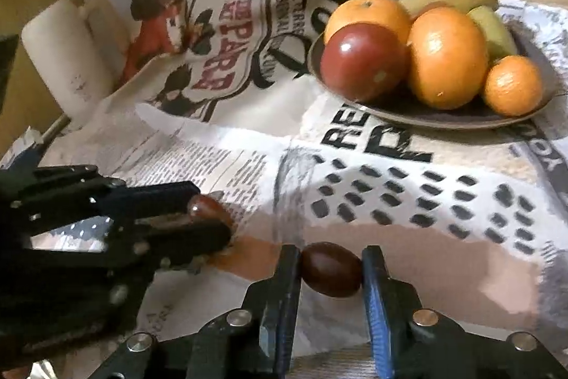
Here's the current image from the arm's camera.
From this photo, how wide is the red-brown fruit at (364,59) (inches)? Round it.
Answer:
2
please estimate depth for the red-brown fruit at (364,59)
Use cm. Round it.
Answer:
16
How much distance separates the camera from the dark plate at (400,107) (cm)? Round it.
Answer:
19
